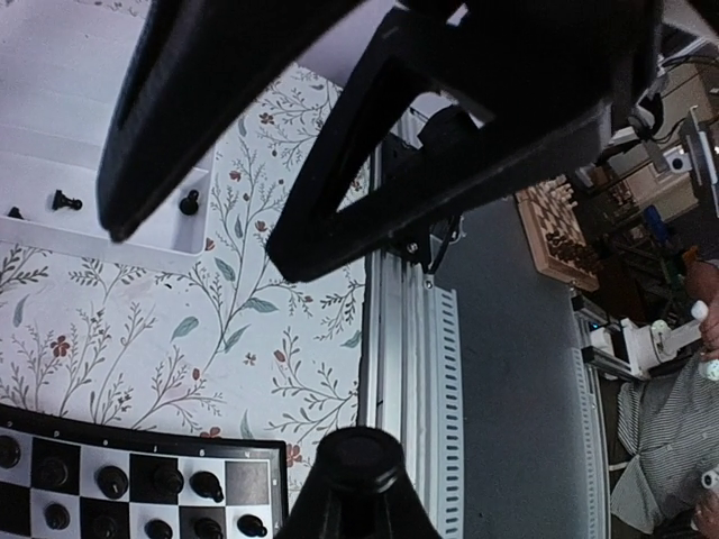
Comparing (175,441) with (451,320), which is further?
(451,320)

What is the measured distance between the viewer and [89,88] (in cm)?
27.5

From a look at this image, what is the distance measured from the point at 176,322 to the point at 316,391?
0.124 m

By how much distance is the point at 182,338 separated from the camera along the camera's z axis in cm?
25.5

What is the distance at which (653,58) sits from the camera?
6.2 centimetres

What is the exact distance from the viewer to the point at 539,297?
23.81 inches

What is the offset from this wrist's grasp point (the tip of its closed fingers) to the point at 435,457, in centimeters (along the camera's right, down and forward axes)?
(7.7, 13.7, 24.4)

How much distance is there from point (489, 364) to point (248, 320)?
0.302 metres

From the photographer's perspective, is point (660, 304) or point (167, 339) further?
point (660, 304)

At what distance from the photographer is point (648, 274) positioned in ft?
8.439

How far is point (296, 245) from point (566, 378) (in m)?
0.626

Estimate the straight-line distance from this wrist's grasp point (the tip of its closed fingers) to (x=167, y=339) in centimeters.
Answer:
20.5

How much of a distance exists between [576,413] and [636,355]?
0.393m

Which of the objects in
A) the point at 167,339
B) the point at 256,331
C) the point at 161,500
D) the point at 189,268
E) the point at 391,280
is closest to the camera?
the point at 161,500

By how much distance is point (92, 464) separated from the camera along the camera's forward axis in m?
0.169

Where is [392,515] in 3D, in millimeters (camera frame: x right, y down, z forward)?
(7, 46, 60)

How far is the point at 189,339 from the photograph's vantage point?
0.258 meters

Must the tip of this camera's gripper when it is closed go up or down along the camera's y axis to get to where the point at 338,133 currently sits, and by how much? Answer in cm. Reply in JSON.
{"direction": "up", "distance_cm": 8.5}

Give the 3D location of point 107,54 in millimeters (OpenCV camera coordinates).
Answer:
(-259, -218, 300)

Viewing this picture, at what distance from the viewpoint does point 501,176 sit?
0.239 ft

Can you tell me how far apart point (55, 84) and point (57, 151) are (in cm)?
9.6

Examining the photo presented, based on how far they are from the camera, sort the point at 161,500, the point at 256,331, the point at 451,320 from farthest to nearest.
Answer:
1. the point at 451,320
2. the point at 256,331
3. the point at 161,500

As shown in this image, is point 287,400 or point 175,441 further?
point 287,400

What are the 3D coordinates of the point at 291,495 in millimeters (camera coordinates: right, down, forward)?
(-49, 173, 249)

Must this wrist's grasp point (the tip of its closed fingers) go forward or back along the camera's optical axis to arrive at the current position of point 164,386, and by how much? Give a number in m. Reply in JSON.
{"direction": "forward", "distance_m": 0.139}

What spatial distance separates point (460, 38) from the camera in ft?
0.258

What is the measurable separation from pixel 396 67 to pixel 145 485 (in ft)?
0.821
